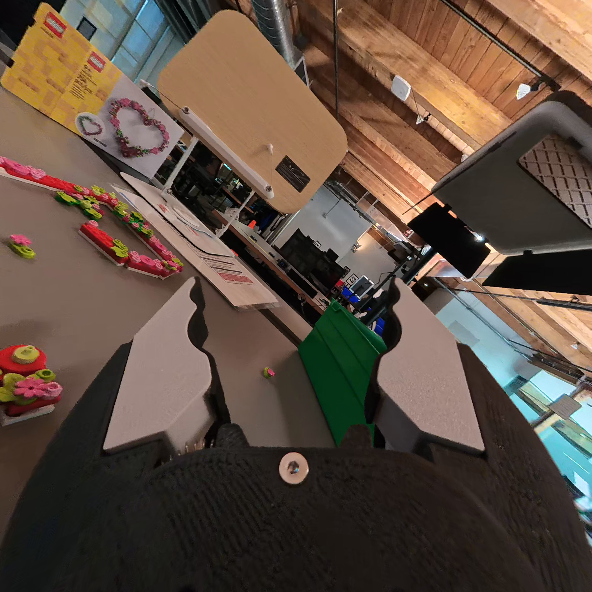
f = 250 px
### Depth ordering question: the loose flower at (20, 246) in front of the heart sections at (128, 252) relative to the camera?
Yes

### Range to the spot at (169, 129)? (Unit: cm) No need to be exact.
55

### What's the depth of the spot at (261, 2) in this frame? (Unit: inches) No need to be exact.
113

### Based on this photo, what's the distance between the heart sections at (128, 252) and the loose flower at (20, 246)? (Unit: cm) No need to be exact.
8

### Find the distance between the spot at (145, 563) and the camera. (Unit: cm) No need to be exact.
4

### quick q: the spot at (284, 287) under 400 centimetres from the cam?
Yes

